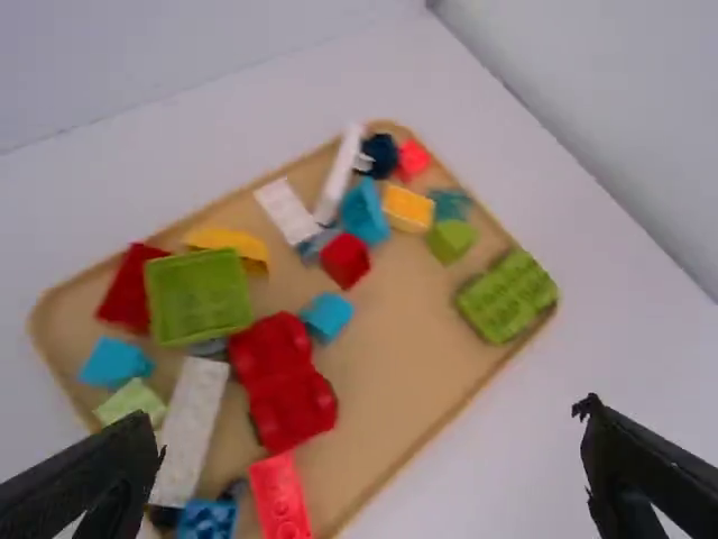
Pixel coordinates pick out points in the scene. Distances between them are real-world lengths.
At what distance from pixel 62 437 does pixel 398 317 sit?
0.262 meters

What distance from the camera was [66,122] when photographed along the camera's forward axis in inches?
15.27

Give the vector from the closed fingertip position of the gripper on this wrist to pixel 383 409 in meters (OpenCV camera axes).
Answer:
(0.011, 0.073, 0.254)

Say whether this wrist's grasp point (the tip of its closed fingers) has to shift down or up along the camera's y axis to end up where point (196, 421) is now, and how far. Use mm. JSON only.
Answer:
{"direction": "down", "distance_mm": 67}

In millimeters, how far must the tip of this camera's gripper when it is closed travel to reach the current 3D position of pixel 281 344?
240

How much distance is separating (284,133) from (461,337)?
0.878 feet

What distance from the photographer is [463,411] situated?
36.5 centimetres

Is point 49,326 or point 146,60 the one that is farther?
point 146,60

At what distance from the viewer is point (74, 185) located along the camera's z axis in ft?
1.224

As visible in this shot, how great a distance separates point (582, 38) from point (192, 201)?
0.448 metres

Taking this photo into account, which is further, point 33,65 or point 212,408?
point 33,65

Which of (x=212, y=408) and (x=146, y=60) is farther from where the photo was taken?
(x=146, y=60)

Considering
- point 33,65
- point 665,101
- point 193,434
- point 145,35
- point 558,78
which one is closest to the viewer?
point 193,434

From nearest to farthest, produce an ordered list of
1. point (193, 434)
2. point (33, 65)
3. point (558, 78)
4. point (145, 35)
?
point (193, 434)
point (33, 65)
point (145, 35)
point (558, 78)

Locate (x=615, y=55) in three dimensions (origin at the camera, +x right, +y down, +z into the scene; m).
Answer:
(0.262, -0.232, 0.461)

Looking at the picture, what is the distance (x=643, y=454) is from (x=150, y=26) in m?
0.444

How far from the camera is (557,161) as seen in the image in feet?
1.703

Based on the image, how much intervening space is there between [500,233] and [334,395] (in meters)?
0.238

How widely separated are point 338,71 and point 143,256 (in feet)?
1.009

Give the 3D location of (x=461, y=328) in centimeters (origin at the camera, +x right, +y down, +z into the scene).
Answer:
(8.3, 4.9, 39.4)

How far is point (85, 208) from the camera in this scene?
367 mm

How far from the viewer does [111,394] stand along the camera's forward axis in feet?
0.994

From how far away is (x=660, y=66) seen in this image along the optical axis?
435 millimetres

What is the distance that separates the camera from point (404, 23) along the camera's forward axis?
56.4 centimetres

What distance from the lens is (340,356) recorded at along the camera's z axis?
359 mm

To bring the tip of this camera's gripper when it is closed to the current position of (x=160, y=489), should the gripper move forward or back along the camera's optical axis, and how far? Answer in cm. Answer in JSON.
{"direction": "forward", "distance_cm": 18.3}

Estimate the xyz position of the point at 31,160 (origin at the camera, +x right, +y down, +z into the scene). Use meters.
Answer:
(-0.291, -0.098, 0.374)
